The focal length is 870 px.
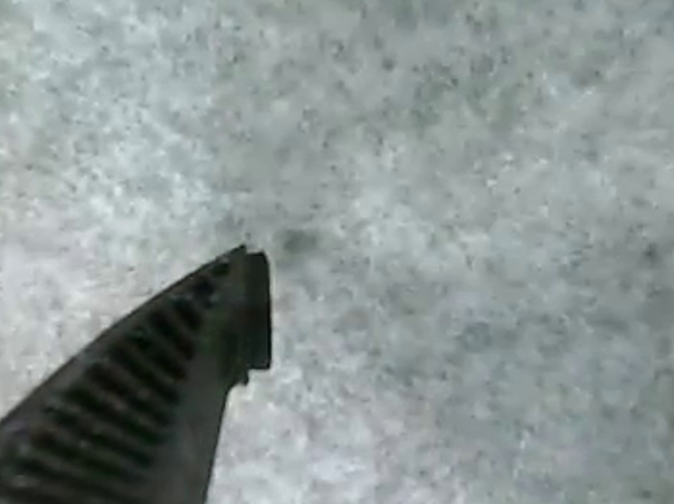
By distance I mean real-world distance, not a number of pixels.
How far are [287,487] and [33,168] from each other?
0.062m

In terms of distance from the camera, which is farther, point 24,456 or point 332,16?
point 332,16

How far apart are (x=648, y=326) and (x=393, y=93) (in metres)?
0.049

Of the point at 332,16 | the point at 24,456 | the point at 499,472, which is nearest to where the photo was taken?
the point at 24,456

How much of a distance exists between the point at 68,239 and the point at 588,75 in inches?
2.99

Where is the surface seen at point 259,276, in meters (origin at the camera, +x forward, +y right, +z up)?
(0.123, -0.011, -0.003)

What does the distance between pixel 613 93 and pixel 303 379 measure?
6.1 cm

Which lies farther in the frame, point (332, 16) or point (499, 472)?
point (499, 472)

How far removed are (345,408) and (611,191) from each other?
5.0 cm

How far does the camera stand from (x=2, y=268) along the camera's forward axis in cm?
13.0

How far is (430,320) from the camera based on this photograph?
12.8cm

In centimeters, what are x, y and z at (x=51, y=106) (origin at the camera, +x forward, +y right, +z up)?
(11.9, -3.9, 2.0)

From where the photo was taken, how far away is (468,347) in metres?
0.129

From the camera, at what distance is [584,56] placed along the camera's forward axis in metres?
0.112

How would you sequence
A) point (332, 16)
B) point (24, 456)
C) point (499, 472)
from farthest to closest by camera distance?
point (499, 472) > point (332, 16) > point (24, 456)

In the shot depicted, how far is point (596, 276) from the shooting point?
0.123m

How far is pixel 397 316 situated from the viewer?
0.128 m

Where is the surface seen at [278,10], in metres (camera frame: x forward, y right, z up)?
(0.112, -0.008, 0.032)

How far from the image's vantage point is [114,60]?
11.6 centimetres

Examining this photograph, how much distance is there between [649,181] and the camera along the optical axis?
0.117 meters

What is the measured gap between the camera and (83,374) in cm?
9.7

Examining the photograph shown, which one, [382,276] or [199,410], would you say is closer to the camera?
[199,410]
